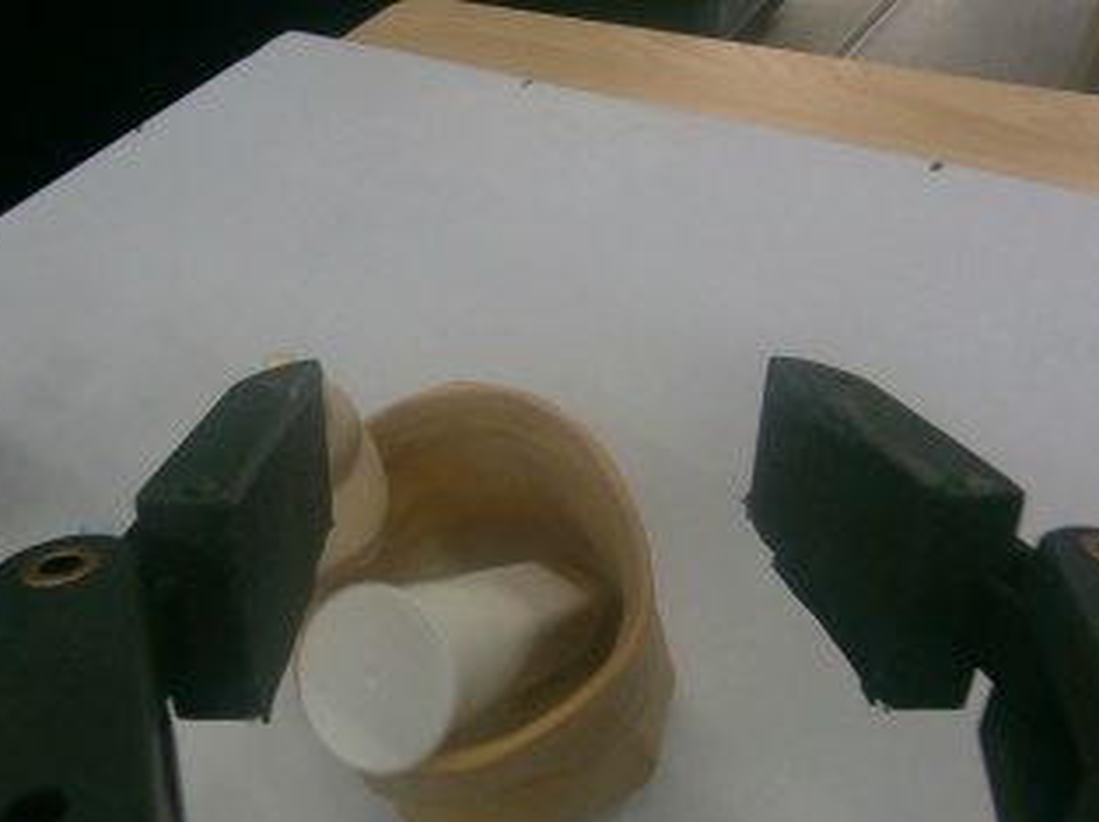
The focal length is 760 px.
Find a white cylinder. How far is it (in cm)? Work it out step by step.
Location: (421, 652)
Opposite edges: (398, 588), (484, 708)
Apparent size = √((484 − 398)² + (708 − 588)²) = 148 px
Real size ≈ 2.2 cm
Distance = focal length × real size ÷ apparent size = 760 × 2.2 ÷ 148 = 11.3 cm
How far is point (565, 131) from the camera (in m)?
0.358
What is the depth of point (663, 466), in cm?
22.8
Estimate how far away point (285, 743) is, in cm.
19.6
